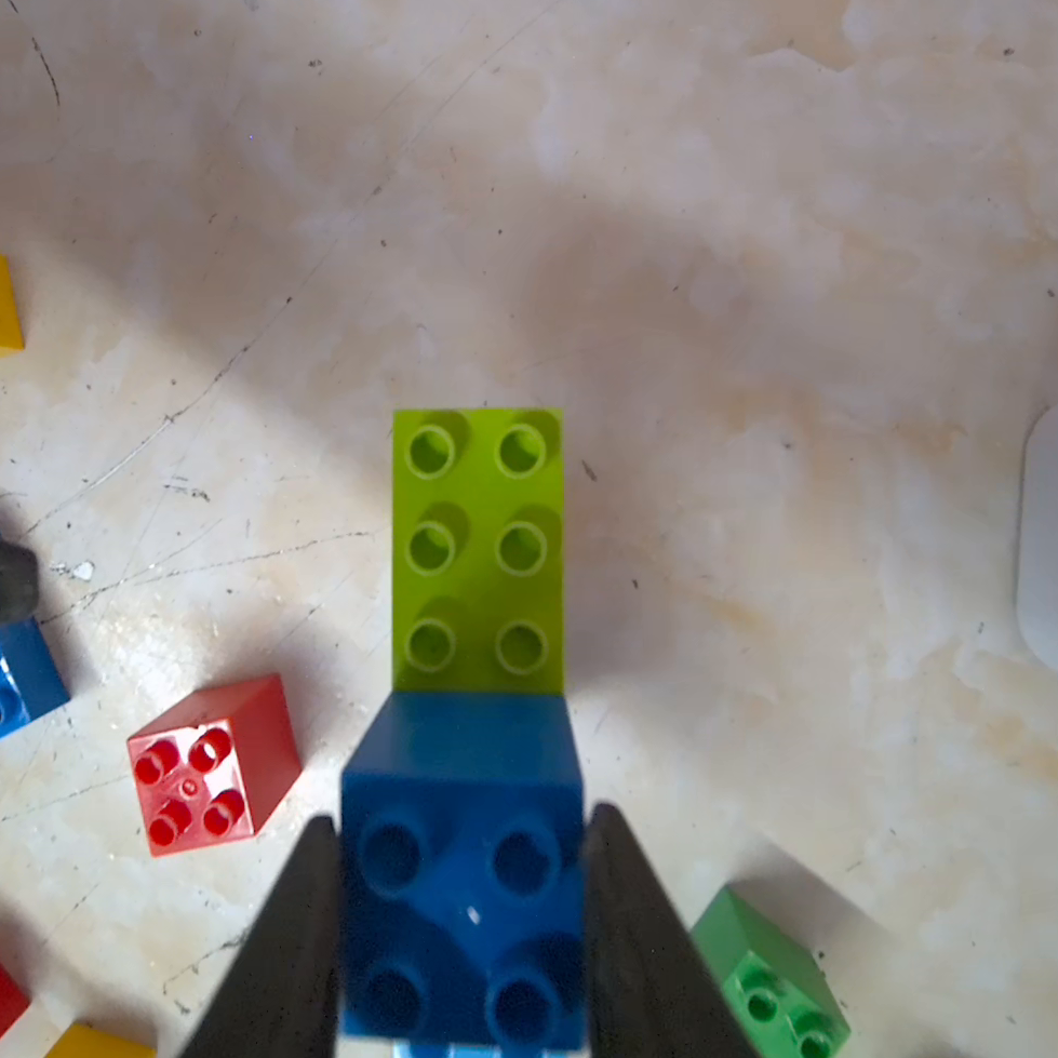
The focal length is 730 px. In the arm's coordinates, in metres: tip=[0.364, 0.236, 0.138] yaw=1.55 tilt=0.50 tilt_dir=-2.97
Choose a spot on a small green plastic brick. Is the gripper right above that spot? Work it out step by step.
Small green plastic brick: at (481, 463)
Where the gripper would land: (446, 868)
Gap right in the image ~ 0.002 m
Gap up in the image ~ 0.050 m
Image right, in the arm's axes = (cos(yaw), sin(yaw)) = (cos(1.55), sin(1.55)) = (0.021, 1.000)
Image up, in the arm's axes = (-sin(yaw), cos(yaw)) = (-1.000, 0.021)
Move = gap right * image right + gap up * image up = 0.002 * (0.021, 1.000) + 0.050 * (-1.000, 0.021) = (-0.050, 0.003) m
New position = tip + move = (0.364, 0.236) + (-0.050, 0.003) = (0.314, 0.239) m
Distance to move = sqrt((-0.050)**2 + 0.003**2) = 0.050 m
Lined up (within 0.02 m)? 0.050 >= 0.02, so no
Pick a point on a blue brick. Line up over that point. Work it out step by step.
Blue brick: at (459, 778)
Where the gripper would land: (446, 868)
Gap right in the image ~ 0.002 m
Gap up in the image ~ 0.012 m
Image right, in the arm's axes = (cos(yaw), sin(yaw)) = (cos(1.55), sin(1.55)) = (0.021, 1.000)
Image up, in the arm's axes = (-sin(yaw), cos(yaw)) = (-1.000, 0.021)
Move = gap right * image right + gap up * image up = 0.002 * (0.021, 1.000) + 0.012 * (-1.000, 0.021) = (-0.012, 0.002) m
New position = tip + move = (0.364, 0.236) + (-0.012, 0.002) = (0.352, 0.238) m
Distance to move = sqrt((-0.012)**2 + 0.002**2) = 0.012 m
Lined up already (within 0.02 m)? 0.012 < 0.02, so yes
